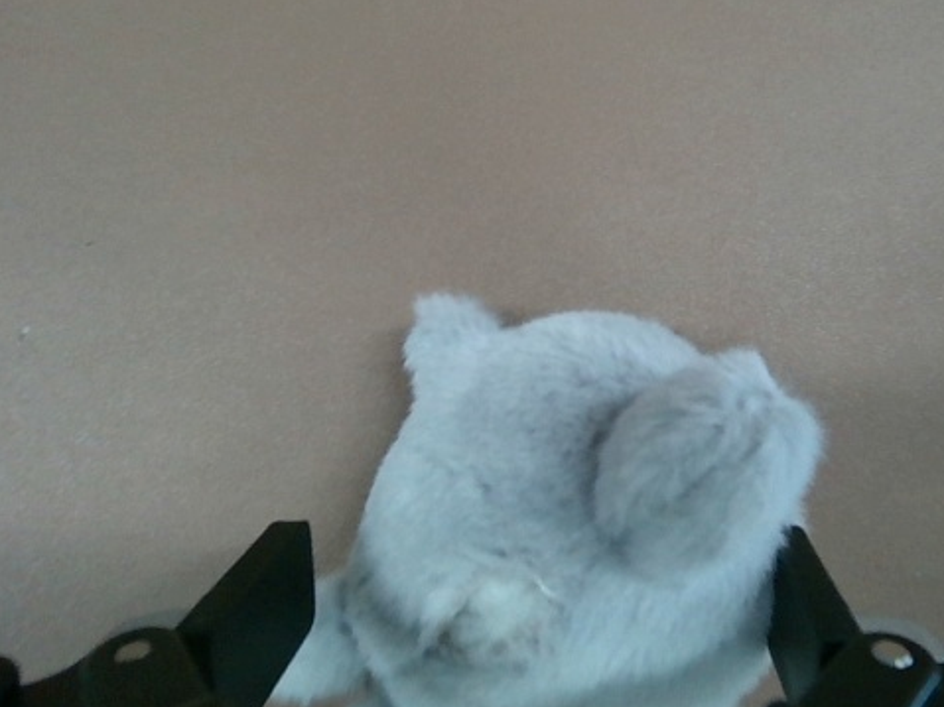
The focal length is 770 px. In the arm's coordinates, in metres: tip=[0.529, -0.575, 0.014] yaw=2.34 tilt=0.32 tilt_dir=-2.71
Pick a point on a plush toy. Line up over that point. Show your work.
Plush toy: pixel (590, 487)
Going straight down, the gripper lands at: (537, 568)
Offset right in the picture ≈ 0.008 m
Offset up in the picture ≈ 0.019 m
Picture right, in the arm's axes = (cos(yaw), sin(yaw)) = (cos(2.34), sin(2.34)) = (-0.696, 0.718)
Picture up, in the arm's axes = (-sin(yaw), cos(yaw)) = (-0.718, -0.696)
Move = offset right * picture right + offset up * picture up = 0.008 * (-0.696, 0.718) + 0.019 * (-0.718, -0.696) = (-0.019, -0.007) m
New position = tip + move = (0.529, -0.575) + (-0.019, -0.007) = (0.510, -0.582) m
Distance to move = sqrt((-0.019)^2 + (-0.007)^2) = 0.02025 m
Lined up to begin with (within 0.02 m)? 0.02025 >= 0.02, so no
